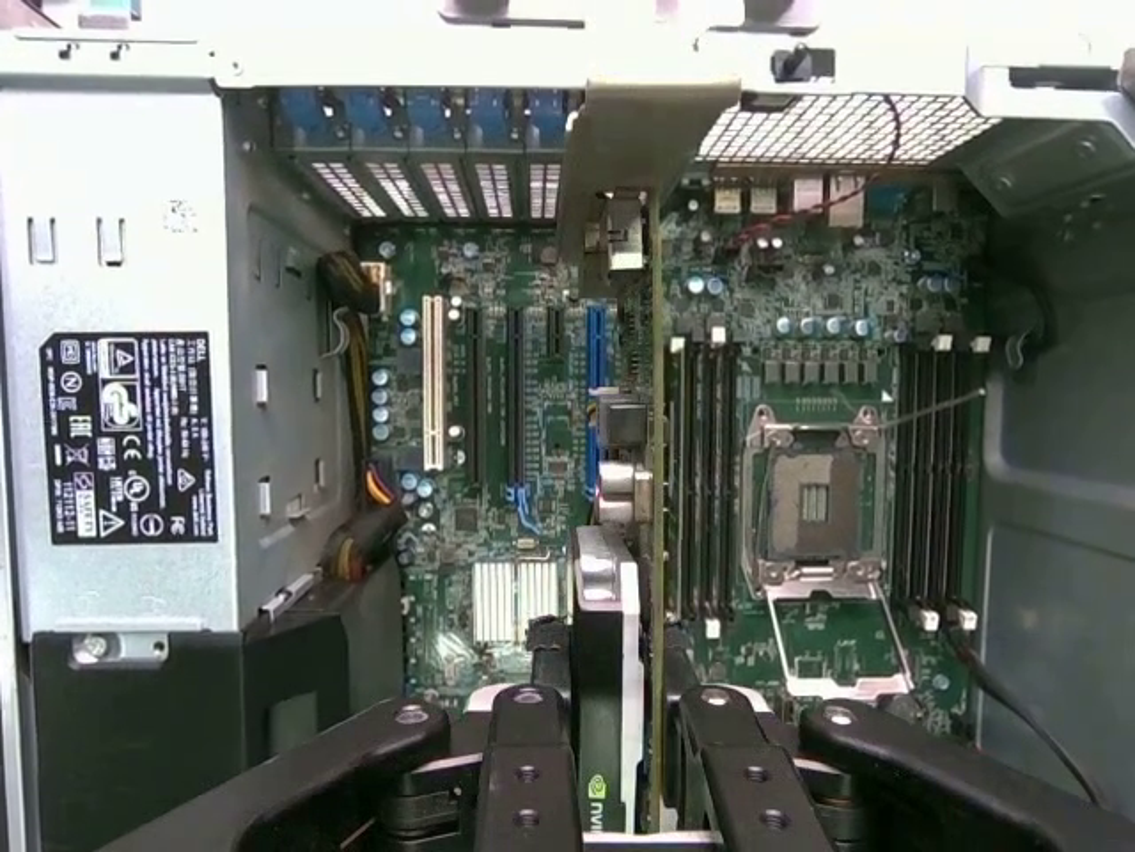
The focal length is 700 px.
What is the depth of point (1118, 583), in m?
0.285
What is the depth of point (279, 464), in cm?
25.5
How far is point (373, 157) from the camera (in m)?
0.251
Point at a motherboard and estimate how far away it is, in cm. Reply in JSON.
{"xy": [809, 327], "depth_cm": 35.6}
